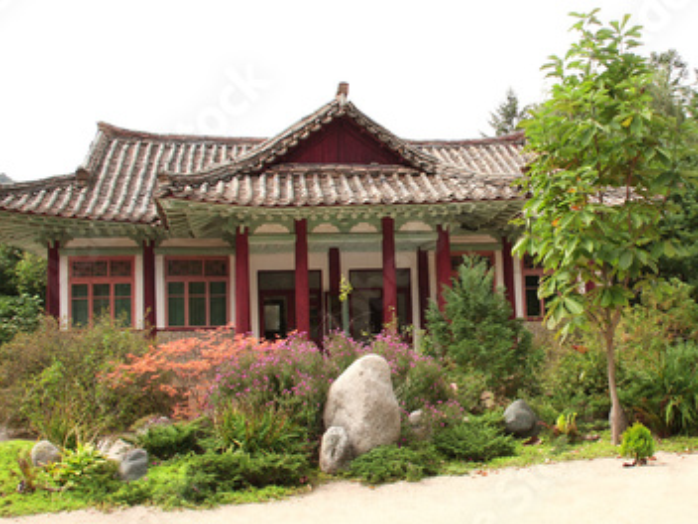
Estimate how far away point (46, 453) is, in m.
6.520
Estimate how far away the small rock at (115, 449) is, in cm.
676.6
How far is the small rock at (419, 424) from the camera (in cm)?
734.2
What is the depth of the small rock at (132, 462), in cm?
634.8
